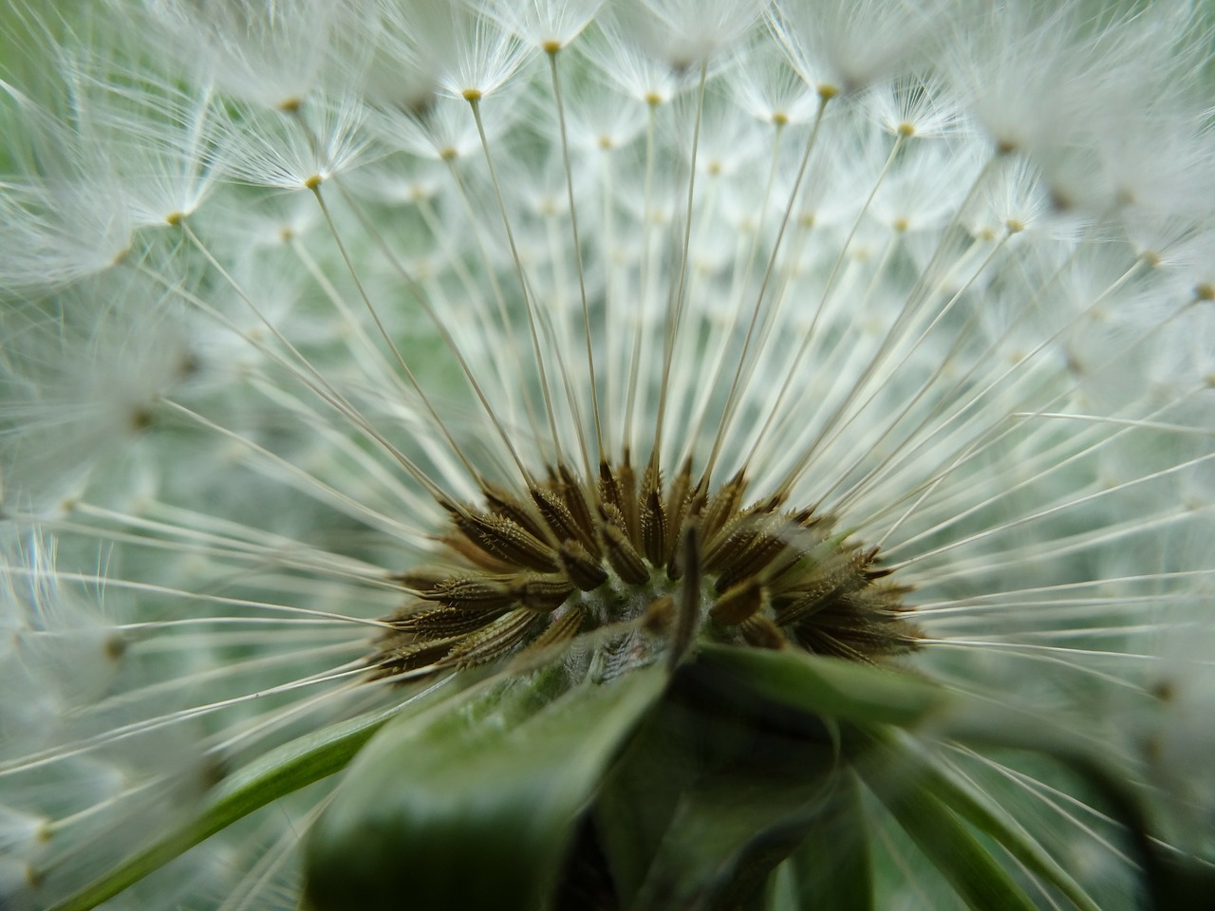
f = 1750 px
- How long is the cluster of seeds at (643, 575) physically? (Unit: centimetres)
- Roughly 1.5 centimetres at its longest.
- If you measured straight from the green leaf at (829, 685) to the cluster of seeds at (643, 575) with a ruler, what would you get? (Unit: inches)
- About 0.4 inches apart.
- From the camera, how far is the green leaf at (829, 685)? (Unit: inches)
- 1.8 inches, roughly.
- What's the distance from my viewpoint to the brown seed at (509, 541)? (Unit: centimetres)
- The depth is 5.4 centimetres.
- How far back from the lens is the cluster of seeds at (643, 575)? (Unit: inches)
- Around 2.1 inches.
